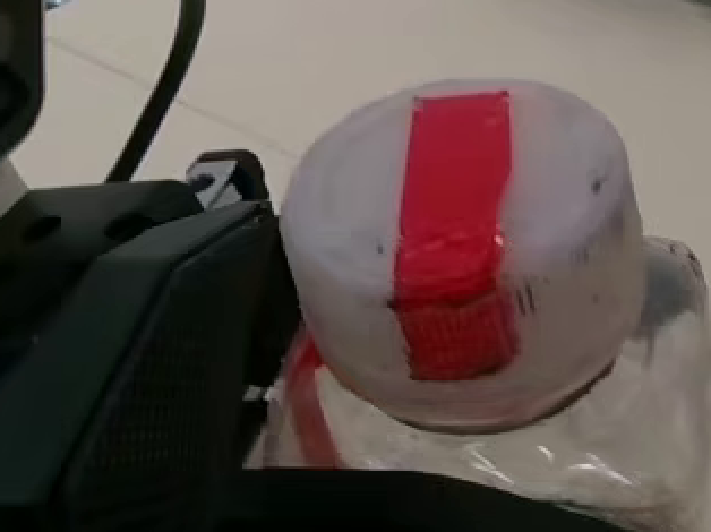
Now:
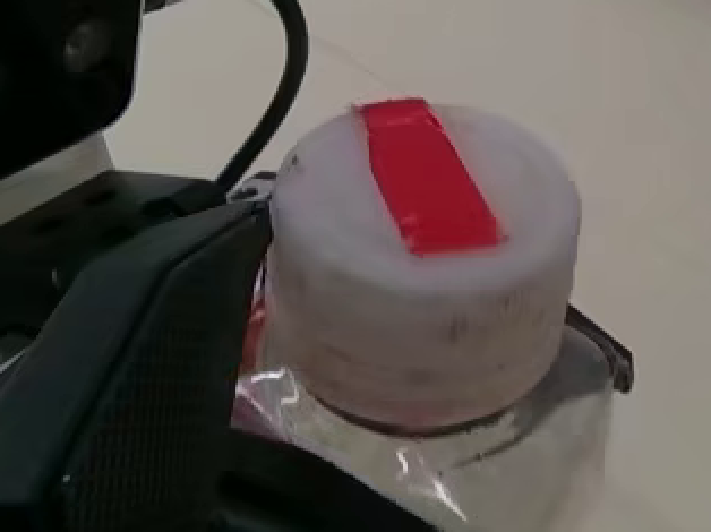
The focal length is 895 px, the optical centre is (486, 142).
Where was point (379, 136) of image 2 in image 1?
moved
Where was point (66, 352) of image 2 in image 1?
on the gripper
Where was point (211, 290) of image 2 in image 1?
on the gripper
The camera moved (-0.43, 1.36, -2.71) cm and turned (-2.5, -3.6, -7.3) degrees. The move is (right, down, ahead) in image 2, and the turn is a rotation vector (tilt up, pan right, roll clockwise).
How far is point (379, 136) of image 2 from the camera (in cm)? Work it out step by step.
In image 1: it moved, so can't triangulate
Estimated depth ≈ 13.0 cm
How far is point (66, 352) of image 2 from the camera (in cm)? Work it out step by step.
In image 1: it moves with the camera, so can't triangulate
Estimated depth ≈ 6.7 cm
